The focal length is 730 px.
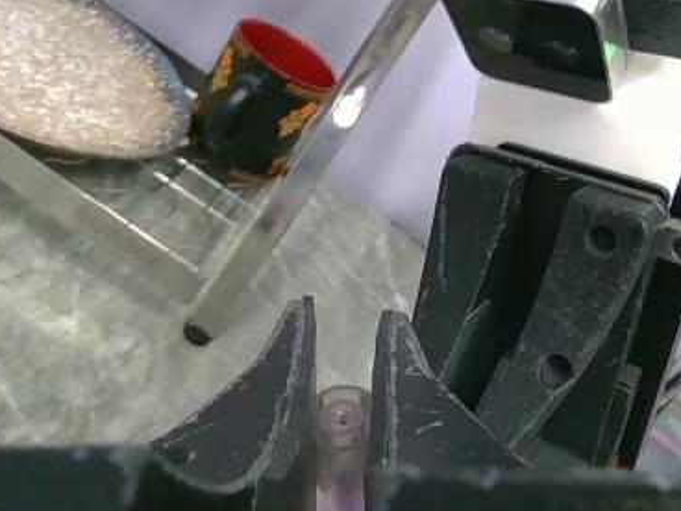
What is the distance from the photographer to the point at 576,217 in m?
0.169

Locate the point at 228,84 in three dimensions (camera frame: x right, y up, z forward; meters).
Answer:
(-0.094, 0.146, 0.620)

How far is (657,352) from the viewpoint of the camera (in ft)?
0.632

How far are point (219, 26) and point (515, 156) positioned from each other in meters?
0.705

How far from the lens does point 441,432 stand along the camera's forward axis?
0.282ft

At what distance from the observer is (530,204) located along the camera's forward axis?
18.8cm

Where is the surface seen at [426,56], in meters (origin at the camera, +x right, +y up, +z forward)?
(0.094, 0.216, 0.776)

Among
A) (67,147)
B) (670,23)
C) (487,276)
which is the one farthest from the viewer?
(67,147)

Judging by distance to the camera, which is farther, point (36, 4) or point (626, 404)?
point (36, 4)

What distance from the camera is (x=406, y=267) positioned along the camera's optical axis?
78.9 cm

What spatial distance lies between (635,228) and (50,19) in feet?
2.069

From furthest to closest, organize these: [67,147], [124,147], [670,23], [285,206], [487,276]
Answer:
[124,147] > [67,147] > [285,206] > [487,276] > [670,23]

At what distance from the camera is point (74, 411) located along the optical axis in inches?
18.56

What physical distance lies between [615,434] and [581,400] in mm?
15

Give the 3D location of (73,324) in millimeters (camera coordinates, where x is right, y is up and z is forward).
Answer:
(-184, -48, 513)

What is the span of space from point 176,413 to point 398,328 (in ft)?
1.339

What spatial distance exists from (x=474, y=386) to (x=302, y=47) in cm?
56.2

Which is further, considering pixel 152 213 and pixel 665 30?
pixel 152 213

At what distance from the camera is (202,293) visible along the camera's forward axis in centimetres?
55.1

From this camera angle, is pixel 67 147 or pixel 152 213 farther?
pixel 152 213

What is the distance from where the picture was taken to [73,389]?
0.481m

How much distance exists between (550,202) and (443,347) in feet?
0.153

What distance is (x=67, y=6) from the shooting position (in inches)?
27.12
